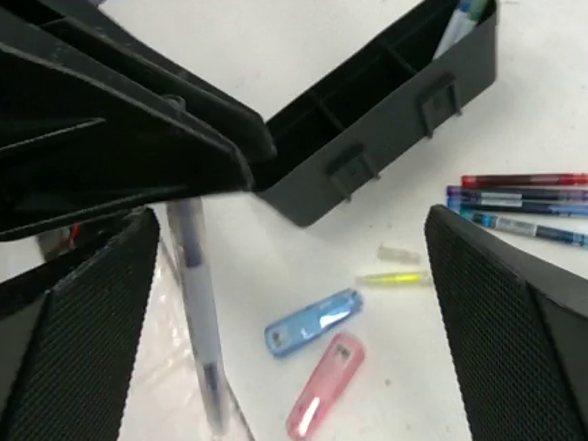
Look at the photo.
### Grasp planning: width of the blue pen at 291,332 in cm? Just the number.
2.5

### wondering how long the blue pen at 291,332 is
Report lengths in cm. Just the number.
8.4

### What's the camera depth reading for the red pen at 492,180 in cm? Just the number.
43.3

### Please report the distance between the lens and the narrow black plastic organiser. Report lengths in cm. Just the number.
39.2

